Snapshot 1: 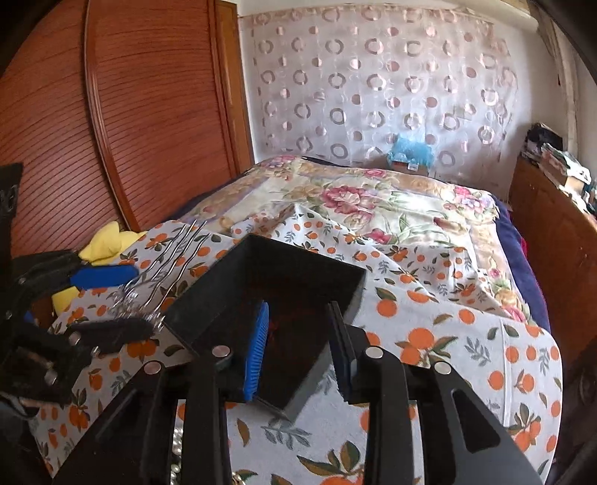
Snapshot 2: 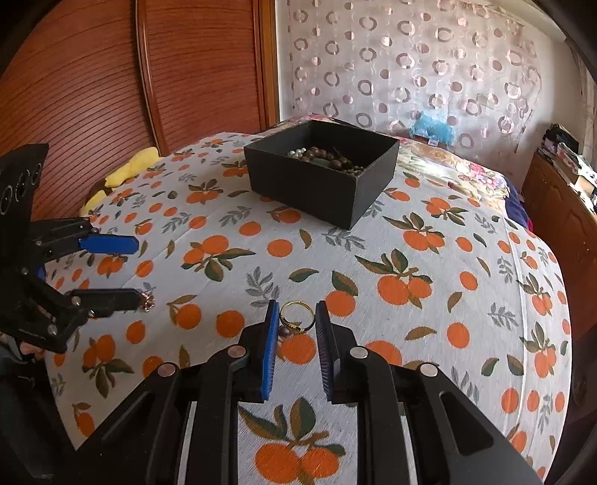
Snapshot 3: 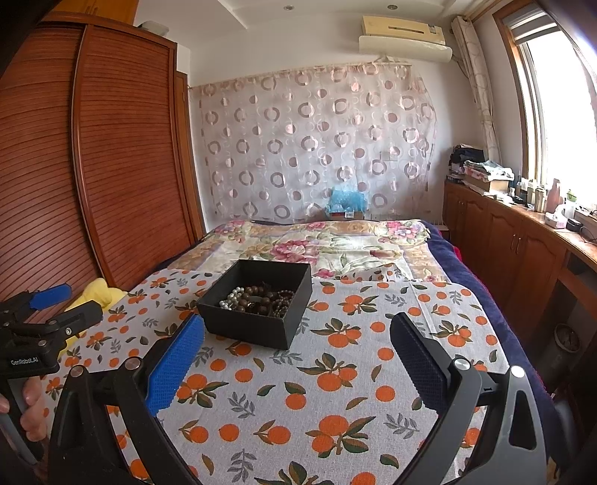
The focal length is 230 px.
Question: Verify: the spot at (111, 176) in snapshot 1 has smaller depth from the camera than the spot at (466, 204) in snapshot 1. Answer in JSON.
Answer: {"estimate": true}

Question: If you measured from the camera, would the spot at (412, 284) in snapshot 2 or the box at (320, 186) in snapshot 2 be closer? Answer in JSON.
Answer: {"estimate": "spot at (412, 284) in snapshot 2"}

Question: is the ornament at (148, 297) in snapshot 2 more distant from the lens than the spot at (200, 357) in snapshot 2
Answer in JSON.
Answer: {"estimate": true}

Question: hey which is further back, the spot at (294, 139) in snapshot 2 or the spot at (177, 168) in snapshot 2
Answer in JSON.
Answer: {"estimate": "spot at (177, 168) in snapshot 2"}

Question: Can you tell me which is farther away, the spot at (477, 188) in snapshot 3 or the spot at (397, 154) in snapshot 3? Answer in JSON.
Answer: {"estimate": "spot at (397, 154) in snapshot 3"}

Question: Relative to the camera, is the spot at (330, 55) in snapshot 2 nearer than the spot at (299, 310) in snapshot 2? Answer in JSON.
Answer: {"estimate": false}

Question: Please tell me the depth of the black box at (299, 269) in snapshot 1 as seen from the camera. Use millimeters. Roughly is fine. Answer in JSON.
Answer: {"estimate_mm": 218}

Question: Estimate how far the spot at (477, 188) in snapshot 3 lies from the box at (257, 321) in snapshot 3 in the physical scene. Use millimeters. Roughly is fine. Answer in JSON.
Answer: {"estimate_mm": 1837}

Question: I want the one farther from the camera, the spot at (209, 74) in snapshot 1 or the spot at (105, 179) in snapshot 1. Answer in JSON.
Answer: {"estimate": "spot at (209, 74) in snapshot 1"}

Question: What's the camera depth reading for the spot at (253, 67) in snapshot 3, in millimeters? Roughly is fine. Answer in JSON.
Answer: {"estimate_mm": 1691}

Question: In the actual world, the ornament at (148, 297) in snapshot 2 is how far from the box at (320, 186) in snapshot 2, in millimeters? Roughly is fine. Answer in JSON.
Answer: {"estimate_mm": 172}

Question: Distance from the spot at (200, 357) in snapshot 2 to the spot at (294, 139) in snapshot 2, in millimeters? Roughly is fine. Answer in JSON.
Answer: {"estimate_mm": 264}

